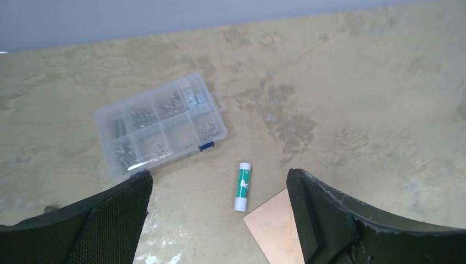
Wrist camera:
<question>What side-to-side motion aligns the claw with the green-and-white glue stick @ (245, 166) in inches? Positive means left.</question>
<answer>-0.9</answer>
<question>Please say if the small white cap @ (240, 201) is on the left or right of the tool.</question>
<answer>right</answer>
<question>With 5 inches more along my pointing direction, would I still be short of the green-and-white glue stick?</question>
<answer>Yes</answer>
